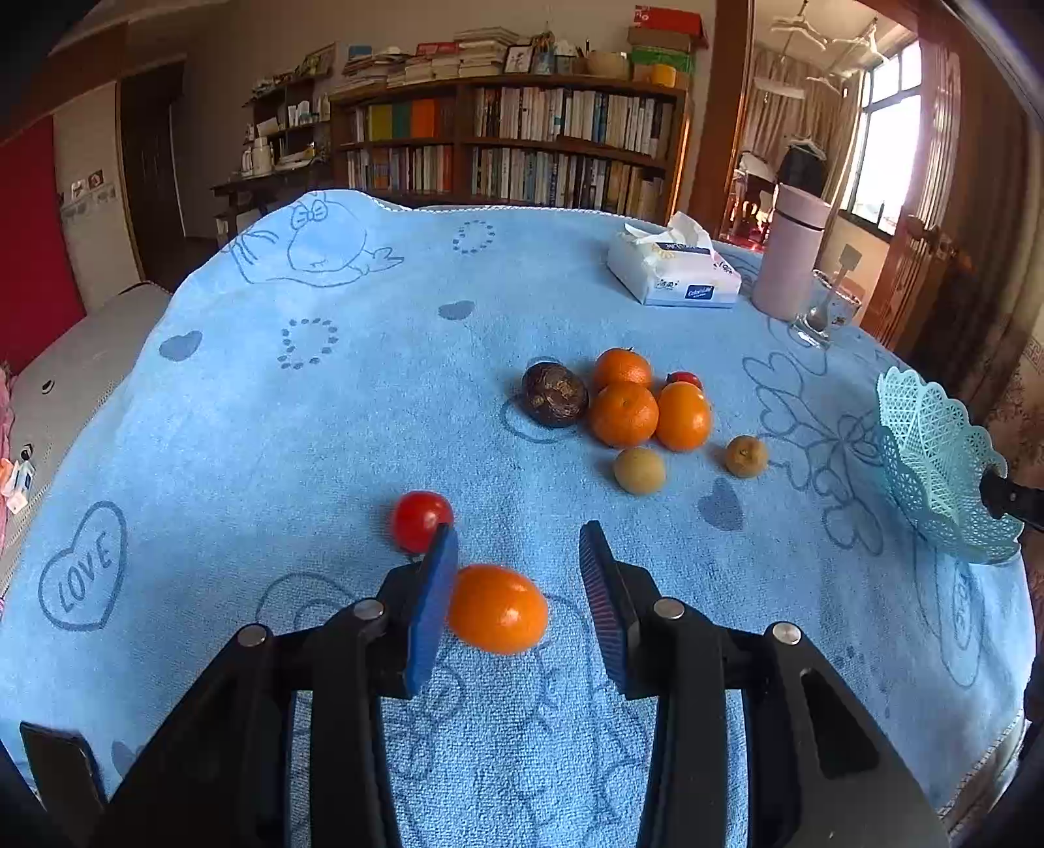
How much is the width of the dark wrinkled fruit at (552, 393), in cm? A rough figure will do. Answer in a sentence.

The breadth of the dark wrinkled fruit at (552, 393) is about 4 cm.

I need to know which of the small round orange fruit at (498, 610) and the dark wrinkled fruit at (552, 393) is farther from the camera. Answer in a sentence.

Out of the small round orange fruit at (498, 610) and the dark wrinkled fruit at (552, 393), the one further from the camera is the dark wrinkled fruit.

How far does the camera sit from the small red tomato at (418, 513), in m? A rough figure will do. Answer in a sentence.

The estimated depth of the small red tomato at (418, 513) from the camera is 0.17 m.

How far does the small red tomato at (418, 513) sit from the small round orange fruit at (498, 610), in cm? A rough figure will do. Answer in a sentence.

In the real scene, the small round orange fruit at (498, 610) and the small red tomato at (418, 513) are separated by 6 cm, point to point.

